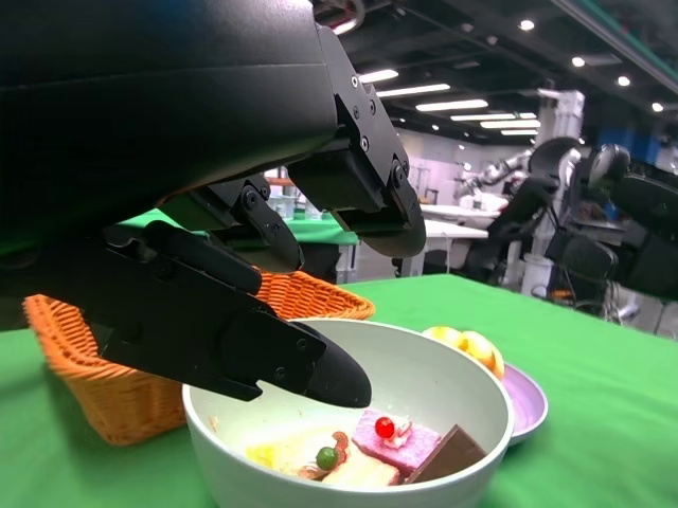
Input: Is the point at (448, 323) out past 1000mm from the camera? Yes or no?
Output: No.
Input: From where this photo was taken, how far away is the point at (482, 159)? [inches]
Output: Its depth is about 241.8in.
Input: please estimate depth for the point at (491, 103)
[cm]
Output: Looks like 589.6cm.
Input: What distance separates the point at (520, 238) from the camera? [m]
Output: About 2.092m.
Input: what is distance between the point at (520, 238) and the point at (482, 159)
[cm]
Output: I get 441.3cm.
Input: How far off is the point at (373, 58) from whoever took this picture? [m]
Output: About 5.842m from the camera.
